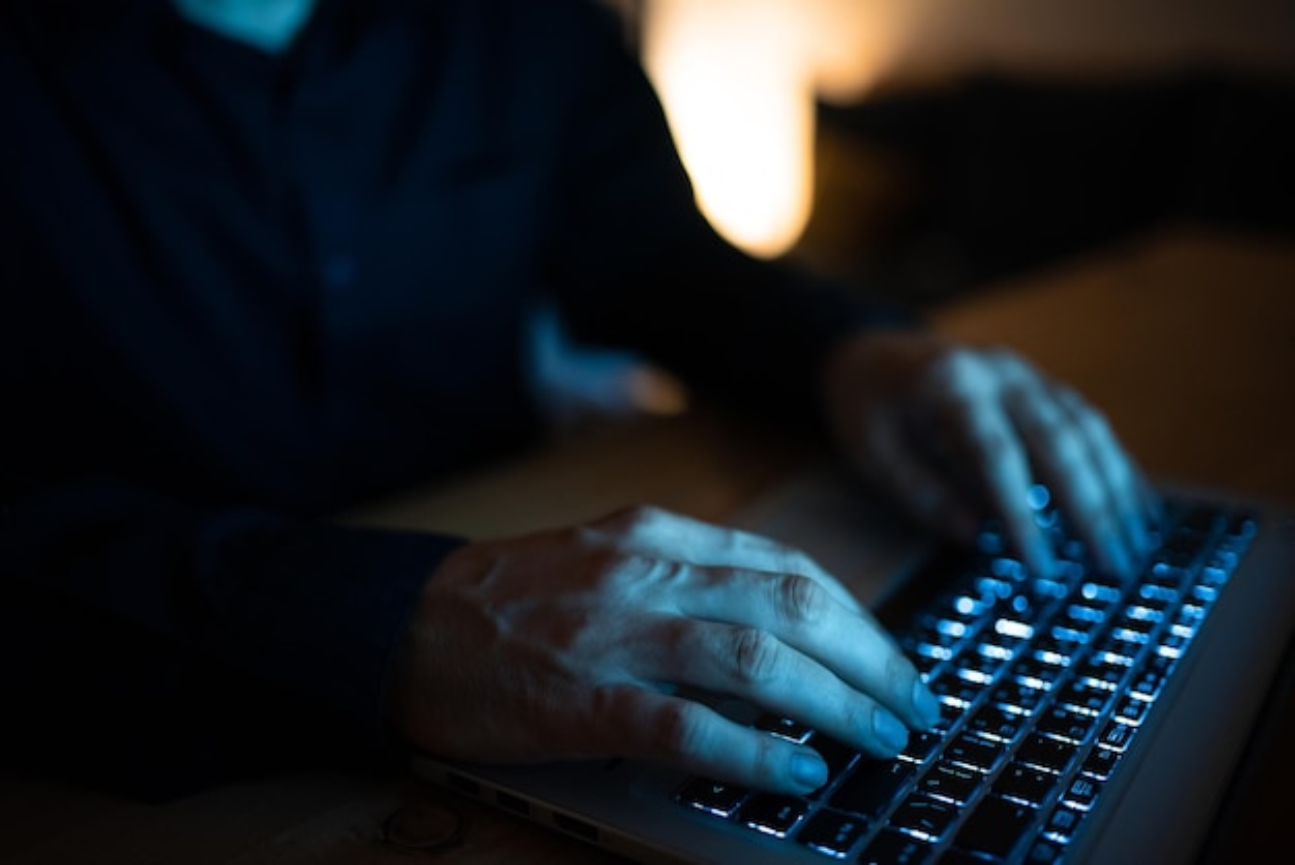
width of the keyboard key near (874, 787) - 1.4 cm
